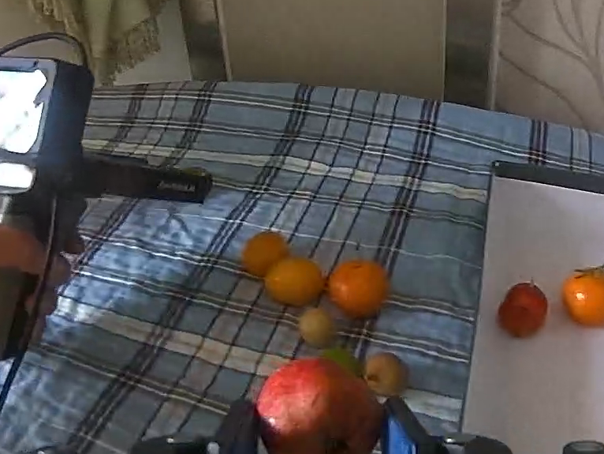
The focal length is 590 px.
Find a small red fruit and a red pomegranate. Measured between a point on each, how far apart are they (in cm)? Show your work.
Small red fruit: pixel (523, 308), depth: about 33.5 cm
Red pomegranate: pixel (318, 429), depth: about 13.1 cm
Gap across the image: about 12.5 cm
Depth gap = 33.5 - 13.1 = 20.4 cm
Straight-line distance = sqrt(gap across the image^2 + depth gap^2) = sqrt(12.5^2 + 20.4^2) = 23.9 cm
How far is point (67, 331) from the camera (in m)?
0.383
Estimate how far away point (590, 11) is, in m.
0.565
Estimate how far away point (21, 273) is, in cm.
30.9
